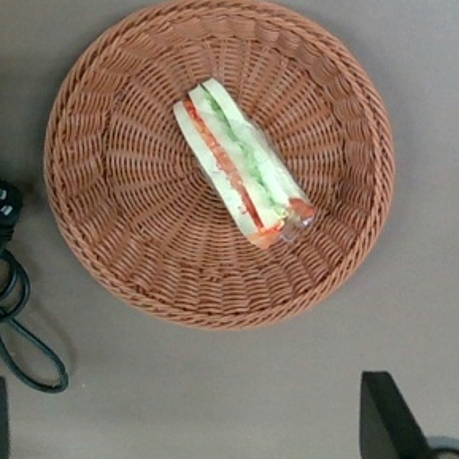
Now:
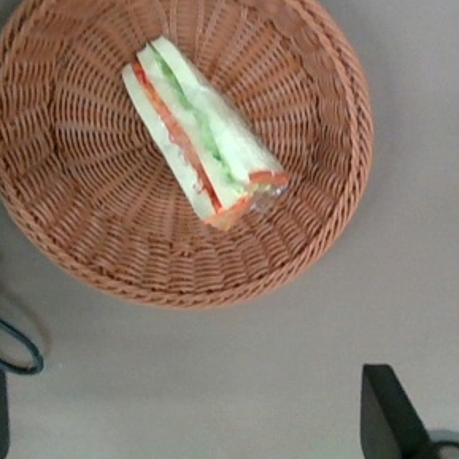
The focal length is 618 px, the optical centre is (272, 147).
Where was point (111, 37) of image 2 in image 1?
[166, 77]
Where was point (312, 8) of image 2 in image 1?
[347, 60]
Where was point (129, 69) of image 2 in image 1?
[181, 105]
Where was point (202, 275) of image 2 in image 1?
[229, 299]
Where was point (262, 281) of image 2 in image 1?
[286, 306]
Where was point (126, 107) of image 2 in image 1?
[173, 139]
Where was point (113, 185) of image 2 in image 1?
[153, 210]
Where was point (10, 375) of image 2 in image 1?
[34, 392]
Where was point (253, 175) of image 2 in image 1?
[292, 200]
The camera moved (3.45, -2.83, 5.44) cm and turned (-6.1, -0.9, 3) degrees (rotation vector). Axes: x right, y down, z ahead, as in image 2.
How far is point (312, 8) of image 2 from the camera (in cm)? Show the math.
In image 1: (347, 60)
Lens distortion: small
Corrected for the turn = (347, 60) rotated by (6.1, 0.9, -3) degrees = (352, -13)
Parallax in x = 352 - 312 = 40 px
Pixels from centre = 352 - 272 = 80 px
Depth = (focal length · move right - pixels from centre · move ahead) / parallax = (618 · 3.45 - 80 · 5.44) / 40 = (2132.1 - 435.2) / 40 = 1696.9 / 40 = 42.4 cm
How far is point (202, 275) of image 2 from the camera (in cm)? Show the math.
In image 1: (229, 299)
Lens distortion: small
Corrected for the turn = (229, 299) rotated by (6.1, 0.9, -3) degrees = (246, 232)
Parallax in x = 246 - 202 = 44 px
Pixels from centre = 246 - 272 = -26 px
Depth = (focal length · move right - pixels from centre · move ahead) / parallax = (618 · 3.45 - (-26) · 5.44) / 44 = (2132.1 - (-141.44)) / 44 = 2273.54 / 44 = 51.7 cm
